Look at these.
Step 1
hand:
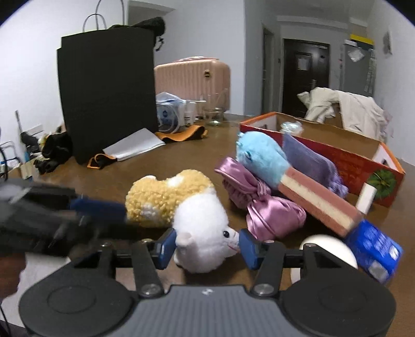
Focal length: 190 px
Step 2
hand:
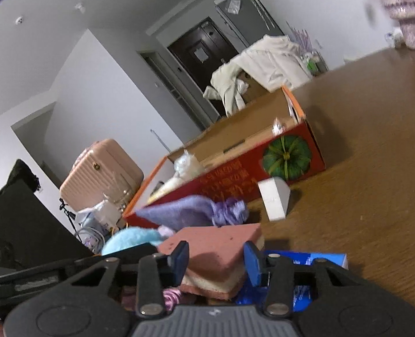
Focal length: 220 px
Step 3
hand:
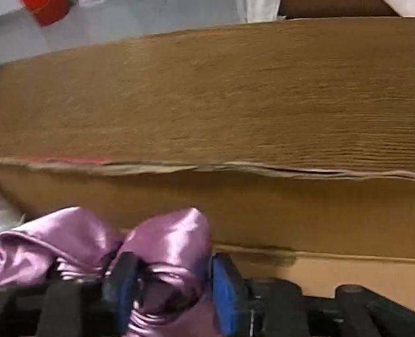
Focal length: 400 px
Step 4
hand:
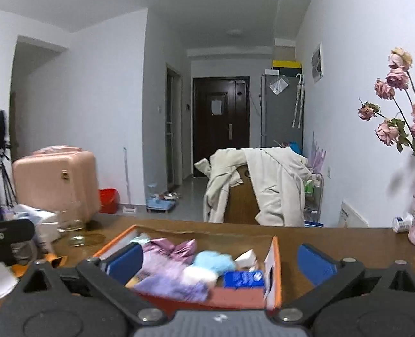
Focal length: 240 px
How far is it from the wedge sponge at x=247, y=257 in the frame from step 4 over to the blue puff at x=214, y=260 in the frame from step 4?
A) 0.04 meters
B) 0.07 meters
B) 0.07 meters

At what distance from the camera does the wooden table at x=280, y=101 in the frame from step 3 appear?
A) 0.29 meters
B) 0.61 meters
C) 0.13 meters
A) 0.29 meters

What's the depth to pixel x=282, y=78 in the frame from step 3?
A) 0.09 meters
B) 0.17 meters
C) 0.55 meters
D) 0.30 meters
D) 0.30 meters

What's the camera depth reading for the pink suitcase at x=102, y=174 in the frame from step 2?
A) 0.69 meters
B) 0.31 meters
A) 0.69 meters

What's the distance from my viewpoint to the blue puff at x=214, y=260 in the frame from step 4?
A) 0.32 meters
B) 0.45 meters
B) 0.45 meters

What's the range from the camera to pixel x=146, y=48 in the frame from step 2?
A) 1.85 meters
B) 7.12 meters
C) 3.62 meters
C) 3.62 meters

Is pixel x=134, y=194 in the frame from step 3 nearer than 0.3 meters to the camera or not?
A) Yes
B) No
A) Yes

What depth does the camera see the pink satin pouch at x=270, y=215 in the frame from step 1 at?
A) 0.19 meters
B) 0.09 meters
A) 0.19 meters

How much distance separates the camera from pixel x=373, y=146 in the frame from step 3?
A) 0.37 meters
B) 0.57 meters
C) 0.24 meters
C) 0.24 meters

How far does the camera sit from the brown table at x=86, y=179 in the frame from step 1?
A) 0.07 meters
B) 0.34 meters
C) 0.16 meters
B) 0.34 meters

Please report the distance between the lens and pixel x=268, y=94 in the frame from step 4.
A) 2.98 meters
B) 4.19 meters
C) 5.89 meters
A) 2.98 meters

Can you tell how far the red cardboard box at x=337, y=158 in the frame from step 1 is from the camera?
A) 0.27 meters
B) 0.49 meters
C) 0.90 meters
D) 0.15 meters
A) 0.27 meters

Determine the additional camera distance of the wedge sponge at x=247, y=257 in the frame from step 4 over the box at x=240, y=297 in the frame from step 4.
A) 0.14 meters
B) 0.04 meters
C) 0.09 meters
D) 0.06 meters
A) 0.14 meters

